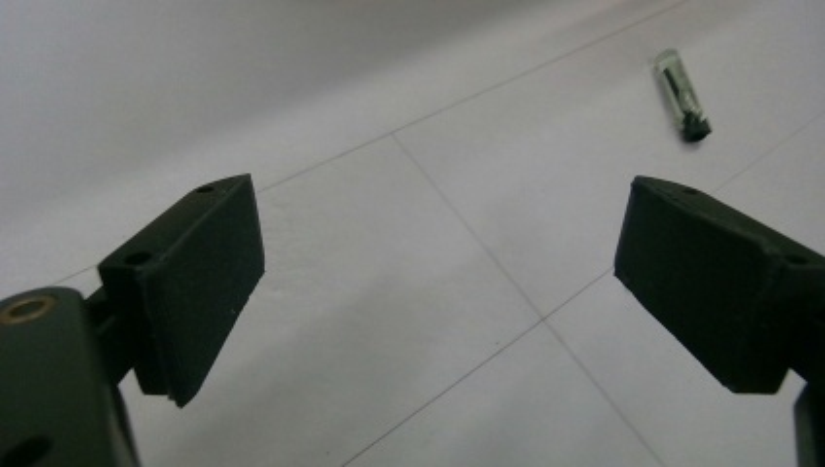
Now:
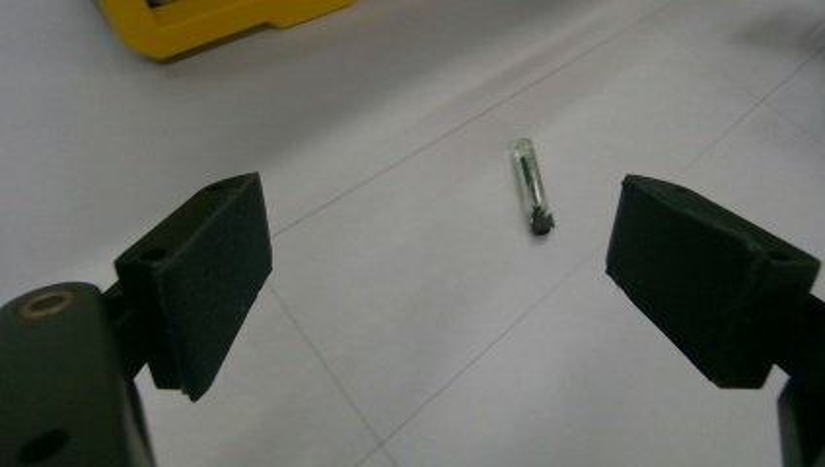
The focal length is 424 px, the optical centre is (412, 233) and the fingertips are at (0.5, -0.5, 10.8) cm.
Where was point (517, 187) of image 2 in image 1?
[663, 97]
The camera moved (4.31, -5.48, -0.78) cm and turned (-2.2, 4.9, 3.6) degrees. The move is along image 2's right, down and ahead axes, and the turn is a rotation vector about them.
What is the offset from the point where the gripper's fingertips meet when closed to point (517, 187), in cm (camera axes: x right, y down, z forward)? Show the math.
Match in image 1: (663, 97)
Lens distortion: small
Without the rotation = (663, 97) rotated by (2.2, -4.9, -3.6) degrees = (610, 71)
Parallax in y = 71 − 187 = -116 px
Pixels from centre = 71 − 233 = -162 px
Depth = (focal length × move down − pixels from centre × move ahead) ÷ parallax = (424 × (-5.48) − (-162) × (-0.78)) ÷ (-116) = (-2323.52 − 126.36) ÷ (-116) = -2449.88 ÷ (-116) = 21.1 cm
Right of the camera = (x − centre x) × depth ÷ focal length = (517 − 412) × 21.1 ÷ 424 = 5.2 cm
Down from the camera = (y − centre y) × depth ÷ focal length = (187 − 233) × 21.1 ÷ 424 = -2.3 cm
Offset = (right, down, depth) − fingertips = (5.2, -2.3, 21.1) − (0.5, -0.5, 10.8) = (4.7, -1.8, 10.3) cm
If I closed now, would that point be between the fingertips? no
